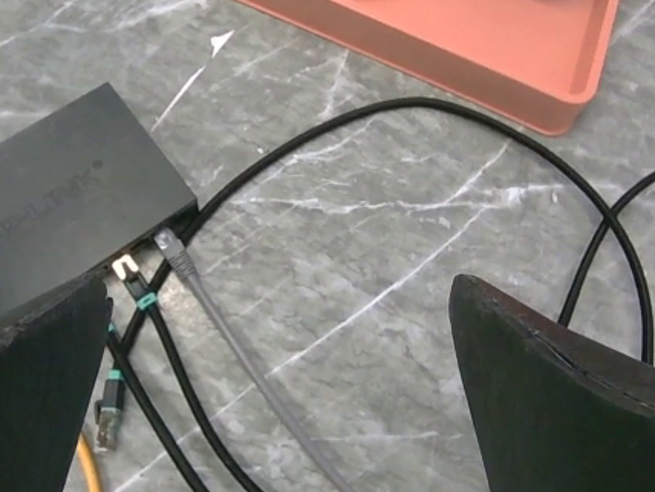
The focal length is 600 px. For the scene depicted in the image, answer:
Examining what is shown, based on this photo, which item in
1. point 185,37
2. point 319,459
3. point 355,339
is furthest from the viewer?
point 185,37

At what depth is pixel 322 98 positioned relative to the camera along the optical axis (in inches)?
16.59

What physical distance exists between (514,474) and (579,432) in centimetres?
2.9

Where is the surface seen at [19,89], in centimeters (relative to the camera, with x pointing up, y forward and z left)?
(10.5, 38.9, 20.8)

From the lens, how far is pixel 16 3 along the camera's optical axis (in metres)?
0.407

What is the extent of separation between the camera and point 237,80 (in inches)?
16.36

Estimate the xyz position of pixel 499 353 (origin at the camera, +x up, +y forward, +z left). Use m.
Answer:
(-0.020, 0.117, -0.032)

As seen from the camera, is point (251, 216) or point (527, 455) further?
point (251, 216)

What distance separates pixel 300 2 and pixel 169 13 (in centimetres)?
9.6

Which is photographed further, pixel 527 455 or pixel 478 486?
pixel 478 486

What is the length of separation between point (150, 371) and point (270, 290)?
0.280ft

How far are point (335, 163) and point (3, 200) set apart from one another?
0.683ft

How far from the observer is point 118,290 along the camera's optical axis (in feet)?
1.185

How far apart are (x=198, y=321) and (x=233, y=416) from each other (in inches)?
2.34

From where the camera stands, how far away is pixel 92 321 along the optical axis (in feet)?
0.449

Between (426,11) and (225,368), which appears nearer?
(225,368)

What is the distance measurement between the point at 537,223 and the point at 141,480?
29.9 cm

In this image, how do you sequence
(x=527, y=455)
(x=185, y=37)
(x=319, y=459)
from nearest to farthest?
(x=527, y=455) → (x=319, y=459) → (x=185, y=37)

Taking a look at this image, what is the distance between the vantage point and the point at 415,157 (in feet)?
1.375

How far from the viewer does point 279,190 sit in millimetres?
396

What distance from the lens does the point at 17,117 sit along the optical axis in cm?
38.3

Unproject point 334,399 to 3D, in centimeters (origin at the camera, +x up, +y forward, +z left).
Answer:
(-9.1, 36.4, -0.4)

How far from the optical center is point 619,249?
42.3cm
